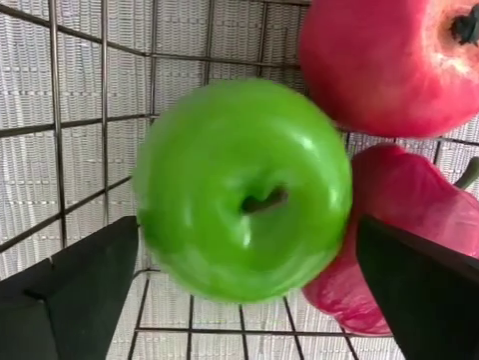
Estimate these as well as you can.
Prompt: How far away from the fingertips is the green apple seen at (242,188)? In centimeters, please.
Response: Around 2.0 centimeters

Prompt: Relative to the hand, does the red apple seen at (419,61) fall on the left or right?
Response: Right

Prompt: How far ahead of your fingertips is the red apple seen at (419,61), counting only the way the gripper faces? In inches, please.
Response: Around 0.3 inches

